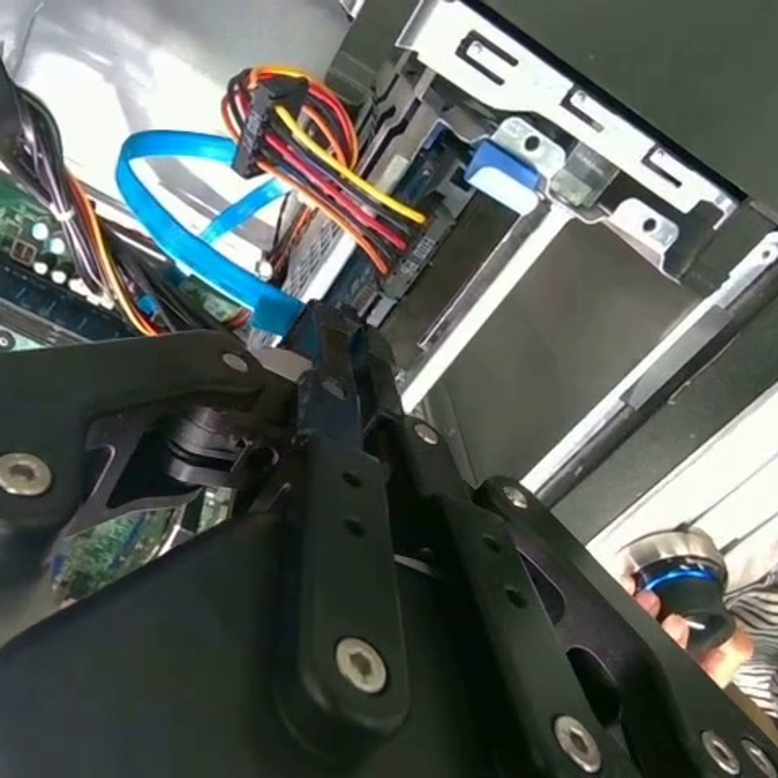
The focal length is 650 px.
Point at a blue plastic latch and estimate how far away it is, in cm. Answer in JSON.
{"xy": [498, 174], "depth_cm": 14.1}
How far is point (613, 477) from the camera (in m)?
0.171
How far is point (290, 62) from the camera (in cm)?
27.8
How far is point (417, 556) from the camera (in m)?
0.099
